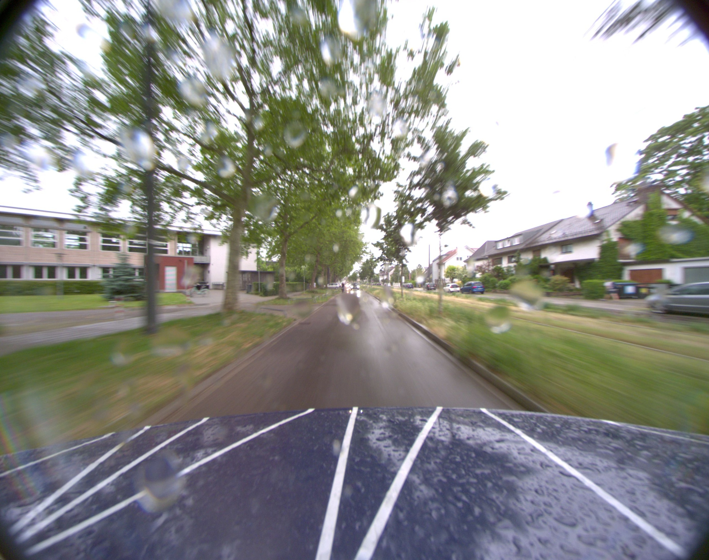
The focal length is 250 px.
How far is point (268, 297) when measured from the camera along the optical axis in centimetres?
2552

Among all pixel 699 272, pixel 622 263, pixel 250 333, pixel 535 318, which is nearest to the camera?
pixel 250 333

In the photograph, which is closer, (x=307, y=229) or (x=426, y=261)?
(x=307, y=229)

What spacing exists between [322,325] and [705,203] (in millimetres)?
47368

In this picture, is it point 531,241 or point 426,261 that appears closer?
point 531,241

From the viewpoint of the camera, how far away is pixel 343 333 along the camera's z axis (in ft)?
27.0

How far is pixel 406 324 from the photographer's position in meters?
9.58

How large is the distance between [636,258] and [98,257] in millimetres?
57530

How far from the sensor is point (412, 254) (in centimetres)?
1517

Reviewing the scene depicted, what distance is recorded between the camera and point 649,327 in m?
9.06

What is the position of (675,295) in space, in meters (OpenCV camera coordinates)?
(15.41, 0.63, 12.02)

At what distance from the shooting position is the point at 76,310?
14.3m

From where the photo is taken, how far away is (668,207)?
24.5 meters

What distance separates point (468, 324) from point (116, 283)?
22743 mm

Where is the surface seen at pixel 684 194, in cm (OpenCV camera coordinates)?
(4145, -1115, 3143)

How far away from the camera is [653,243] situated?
2385 cm

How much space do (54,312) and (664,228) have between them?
47.7m

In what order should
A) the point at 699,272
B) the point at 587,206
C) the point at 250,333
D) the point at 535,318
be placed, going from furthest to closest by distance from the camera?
the point at 587,206 > the point at 699,272 > the point at 535,318 > the point at 250,333

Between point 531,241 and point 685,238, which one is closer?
point 685,238

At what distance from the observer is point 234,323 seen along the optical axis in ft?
29.2

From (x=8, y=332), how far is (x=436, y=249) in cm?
1472

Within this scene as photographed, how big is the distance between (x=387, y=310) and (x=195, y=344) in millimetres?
10032

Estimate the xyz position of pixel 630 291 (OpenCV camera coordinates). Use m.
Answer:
(21.62, 0.69, 19.57)
